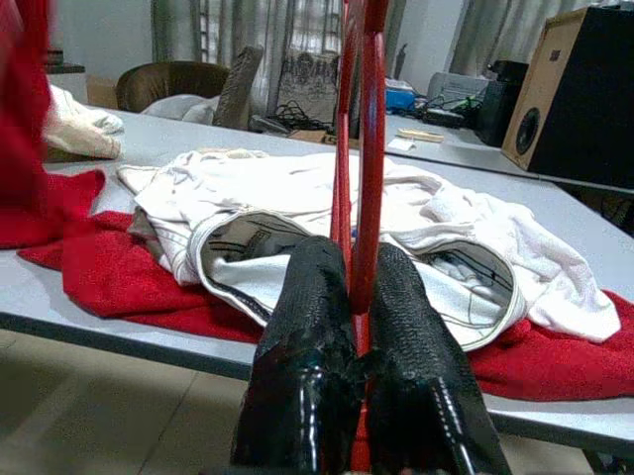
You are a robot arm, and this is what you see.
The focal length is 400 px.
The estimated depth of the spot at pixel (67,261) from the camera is 12 inches.
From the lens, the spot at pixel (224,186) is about 16 inches away.
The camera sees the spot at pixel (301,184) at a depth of 18 inches.
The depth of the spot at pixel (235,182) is 17 inches.
